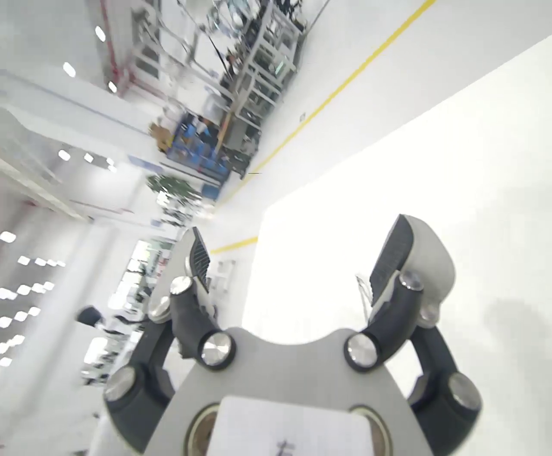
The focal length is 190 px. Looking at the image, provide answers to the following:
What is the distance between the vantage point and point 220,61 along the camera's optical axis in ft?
13.28

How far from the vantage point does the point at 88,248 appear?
18.029ft

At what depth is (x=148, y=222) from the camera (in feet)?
20.30

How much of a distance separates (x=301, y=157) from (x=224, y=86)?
3134 millimetres

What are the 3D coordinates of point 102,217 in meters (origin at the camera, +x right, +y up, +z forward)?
(-5.670, -0.128, 5.732)

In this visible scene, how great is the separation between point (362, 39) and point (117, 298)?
7.88m

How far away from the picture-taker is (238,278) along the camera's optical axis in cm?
273.1

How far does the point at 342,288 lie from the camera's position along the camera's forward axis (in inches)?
17.73

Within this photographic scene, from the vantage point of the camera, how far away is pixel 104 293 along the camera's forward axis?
5410 millimetres

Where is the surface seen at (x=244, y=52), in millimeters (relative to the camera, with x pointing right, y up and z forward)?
(-883, 2930, 3514)

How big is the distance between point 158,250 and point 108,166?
2869 mm

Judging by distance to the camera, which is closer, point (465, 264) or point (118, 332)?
point (465, 264)

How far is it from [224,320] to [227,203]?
2.78 m

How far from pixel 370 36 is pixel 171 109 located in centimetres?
434.7

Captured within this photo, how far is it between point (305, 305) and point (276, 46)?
444.4 centimetres

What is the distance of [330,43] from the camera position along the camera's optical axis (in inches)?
103.68

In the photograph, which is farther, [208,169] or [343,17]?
[208,169]

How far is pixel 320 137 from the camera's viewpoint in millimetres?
2150

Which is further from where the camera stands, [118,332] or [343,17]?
[343,17]

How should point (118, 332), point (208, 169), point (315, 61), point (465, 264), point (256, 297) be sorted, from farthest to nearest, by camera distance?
point (208, 169)
point (315, 61)
point (118, 332)
point (256, 297)
point (465, 264)

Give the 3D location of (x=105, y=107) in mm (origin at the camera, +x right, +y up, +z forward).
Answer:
(-3838, 2154, 3932)

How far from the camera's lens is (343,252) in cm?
48.6

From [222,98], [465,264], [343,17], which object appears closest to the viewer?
[465,264]
